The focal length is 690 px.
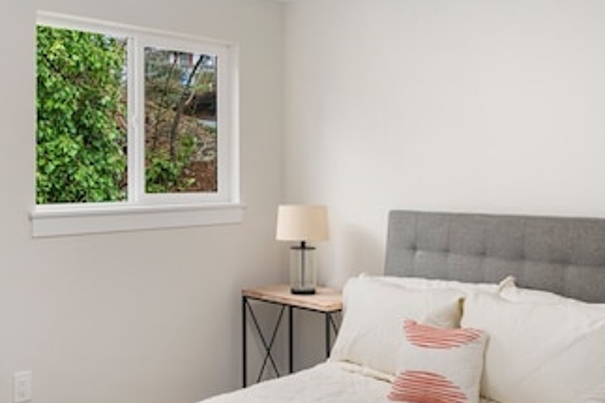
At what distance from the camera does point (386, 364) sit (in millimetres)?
2822

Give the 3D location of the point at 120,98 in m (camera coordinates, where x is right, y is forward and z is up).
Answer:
(-0.95, 3.57, 0.54)

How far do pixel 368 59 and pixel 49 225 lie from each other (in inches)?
74.2

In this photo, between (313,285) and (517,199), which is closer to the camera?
(517,199)

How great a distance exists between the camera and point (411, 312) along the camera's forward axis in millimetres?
2833

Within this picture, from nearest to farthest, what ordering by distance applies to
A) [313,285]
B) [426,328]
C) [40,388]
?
[426,328]
[40,388]
[313,285]

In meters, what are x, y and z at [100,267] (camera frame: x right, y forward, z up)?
(-1.00, 3.33, -0.32)

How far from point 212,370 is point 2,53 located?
1.99 meters

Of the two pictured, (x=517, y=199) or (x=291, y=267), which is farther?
(x=291, y=267)

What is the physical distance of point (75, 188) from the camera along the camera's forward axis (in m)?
3.40

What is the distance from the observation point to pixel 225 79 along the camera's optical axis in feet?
13.2

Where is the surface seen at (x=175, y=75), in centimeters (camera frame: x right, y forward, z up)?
(-71, 380, 70)

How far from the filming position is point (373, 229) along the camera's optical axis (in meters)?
3.79

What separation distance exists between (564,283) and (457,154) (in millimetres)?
820

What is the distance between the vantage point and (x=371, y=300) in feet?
9.83

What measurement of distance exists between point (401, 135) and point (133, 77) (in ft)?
4.70

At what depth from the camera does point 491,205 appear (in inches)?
131

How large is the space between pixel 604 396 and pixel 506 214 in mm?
1106

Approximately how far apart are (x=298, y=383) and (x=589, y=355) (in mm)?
1072

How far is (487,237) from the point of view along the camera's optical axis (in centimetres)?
321

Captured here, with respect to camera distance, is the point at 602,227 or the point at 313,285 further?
the point at 313,285

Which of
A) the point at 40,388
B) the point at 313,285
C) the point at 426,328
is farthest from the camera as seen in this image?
the point at 313,285

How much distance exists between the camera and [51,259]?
3.15m
